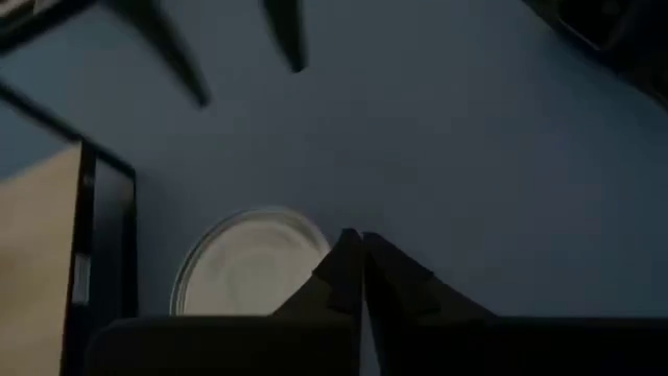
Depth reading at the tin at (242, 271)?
About 18.9cm
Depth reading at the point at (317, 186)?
About 21.7cm
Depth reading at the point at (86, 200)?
About 21.4cm
